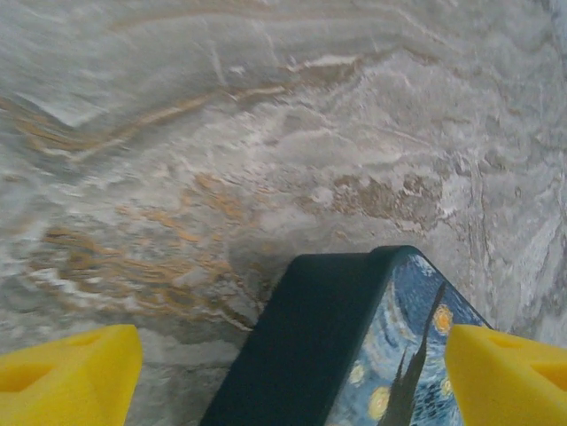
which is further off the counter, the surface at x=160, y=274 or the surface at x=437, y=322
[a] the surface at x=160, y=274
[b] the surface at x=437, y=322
[b]
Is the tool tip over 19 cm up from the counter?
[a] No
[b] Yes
[a]
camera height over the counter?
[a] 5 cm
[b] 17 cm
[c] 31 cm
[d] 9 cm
[b]
